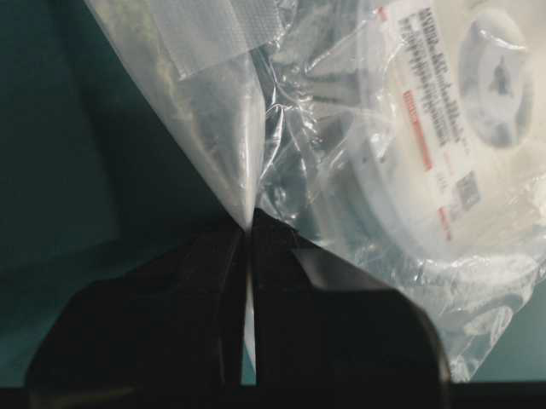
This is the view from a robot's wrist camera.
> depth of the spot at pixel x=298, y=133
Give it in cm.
16.7 centimetres
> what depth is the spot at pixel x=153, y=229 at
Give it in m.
0.128 metres
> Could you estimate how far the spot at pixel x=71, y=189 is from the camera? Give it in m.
0.116 metres
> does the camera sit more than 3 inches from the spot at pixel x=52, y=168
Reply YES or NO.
YES
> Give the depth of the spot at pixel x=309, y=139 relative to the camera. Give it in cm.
16.8 centimetres
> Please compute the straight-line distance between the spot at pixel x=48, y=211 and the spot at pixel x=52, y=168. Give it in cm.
0.9 centimetres
